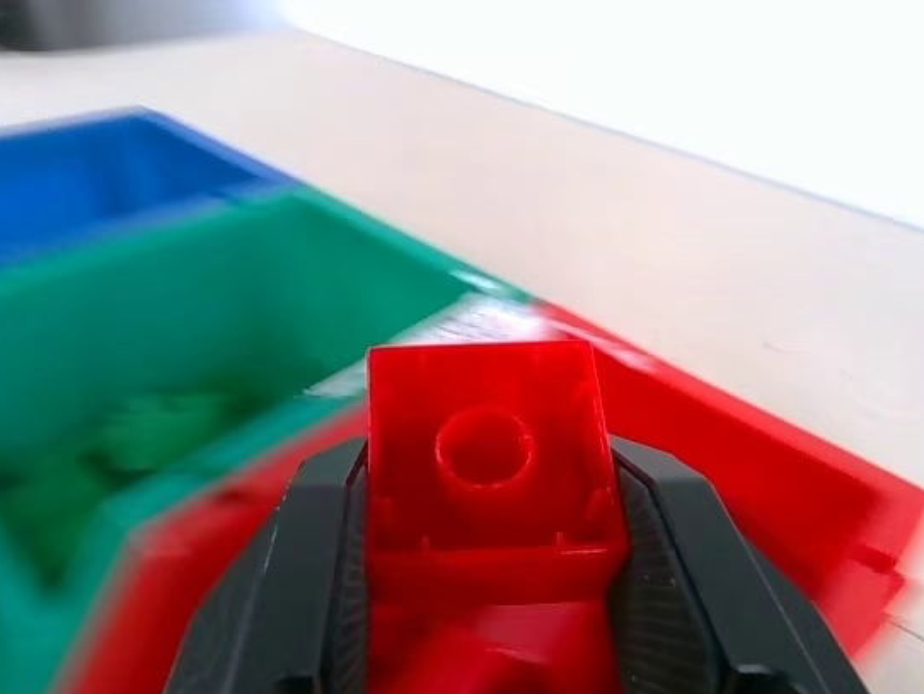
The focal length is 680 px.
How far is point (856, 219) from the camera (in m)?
0.479
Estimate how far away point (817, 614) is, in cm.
6.1
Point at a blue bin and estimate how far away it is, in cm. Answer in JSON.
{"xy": [125, 171], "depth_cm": 33.3}
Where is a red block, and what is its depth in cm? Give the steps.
Position in the image: (493, 478)
Edges: (489, 346), (499, 603)
Apparent span = sqrt((499 - 489)^2 + (603 - 346)^2) = 257 px
Real span: about 3.4 cm
Distance from the camera = focal length * real span / apparent span = 680 * 3.4 / 257 = 9.0 cm
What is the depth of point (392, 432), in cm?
8.8
